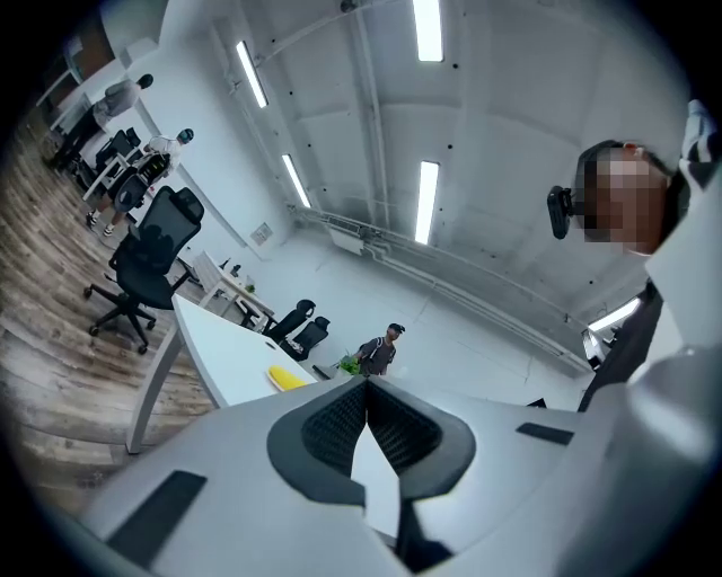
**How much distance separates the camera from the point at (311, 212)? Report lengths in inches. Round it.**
172 in, roughly.

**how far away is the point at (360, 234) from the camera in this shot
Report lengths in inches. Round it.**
About 136 in from the camera.

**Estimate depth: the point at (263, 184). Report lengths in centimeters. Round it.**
It's about 355 cm away.

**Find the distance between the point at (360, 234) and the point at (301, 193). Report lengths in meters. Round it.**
1.51 m or so.

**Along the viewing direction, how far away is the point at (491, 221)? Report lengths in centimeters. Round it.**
Roughly 233 cm from the viewpoint.

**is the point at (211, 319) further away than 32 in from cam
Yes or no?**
No

